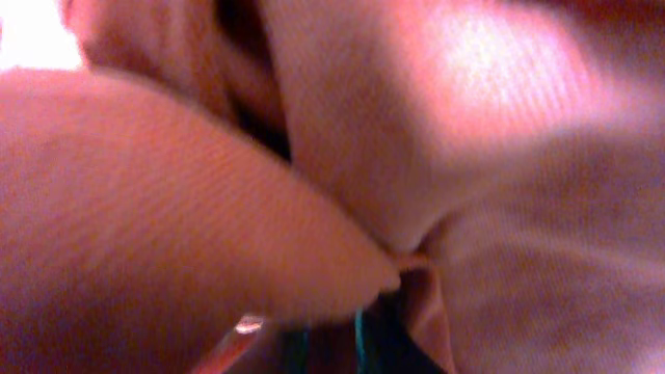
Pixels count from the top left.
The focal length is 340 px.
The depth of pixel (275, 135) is 0.08 m.
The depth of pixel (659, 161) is 0.07 m.
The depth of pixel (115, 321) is 0.07 m.
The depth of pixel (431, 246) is 0.09 m.
